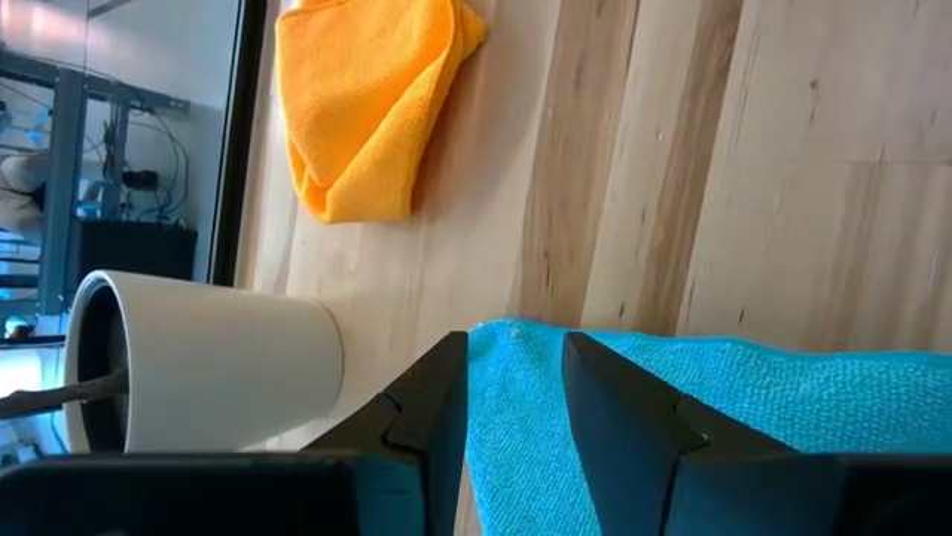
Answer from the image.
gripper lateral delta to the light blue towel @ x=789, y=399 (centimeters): 8.5 to the right
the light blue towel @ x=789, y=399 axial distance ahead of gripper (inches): 1.1
